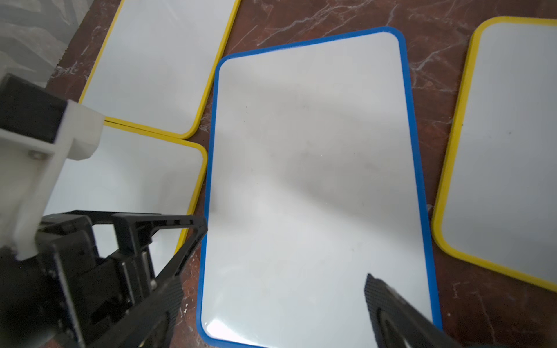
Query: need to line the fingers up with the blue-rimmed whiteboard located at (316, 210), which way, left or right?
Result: Right.
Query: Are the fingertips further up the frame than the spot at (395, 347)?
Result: Yes.
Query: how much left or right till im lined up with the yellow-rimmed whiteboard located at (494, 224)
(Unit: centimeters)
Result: It comes to 17.9 centimeters to the right.
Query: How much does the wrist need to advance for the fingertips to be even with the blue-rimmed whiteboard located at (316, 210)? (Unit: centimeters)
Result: Still 9.4 centimeters.
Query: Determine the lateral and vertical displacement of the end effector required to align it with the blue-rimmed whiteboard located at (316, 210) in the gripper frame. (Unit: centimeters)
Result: The gripper should go 4.2 centimeters to the right and 2.7 centimeters down.
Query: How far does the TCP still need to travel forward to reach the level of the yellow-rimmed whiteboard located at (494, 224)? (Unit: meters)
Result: 0.064 meters or so.
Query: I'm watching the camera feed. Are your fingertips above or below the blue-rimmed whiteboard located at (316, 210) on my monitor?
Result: The fingertips appear below the blue-rimmed whiteboard located at (316, 210) in the image.
